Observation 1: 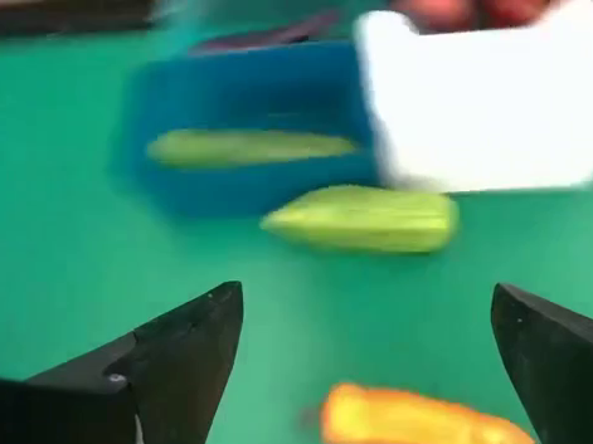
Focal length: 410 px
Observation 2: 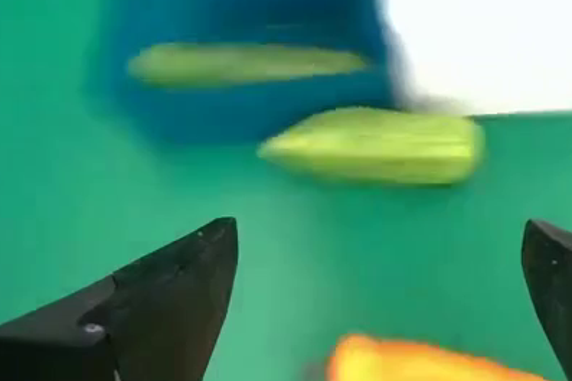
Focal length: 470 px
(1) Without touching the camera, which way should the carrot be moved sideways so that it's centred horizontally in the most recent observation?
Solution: Left.
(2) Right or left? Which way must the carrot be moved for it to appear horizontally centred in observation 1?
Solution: Left.
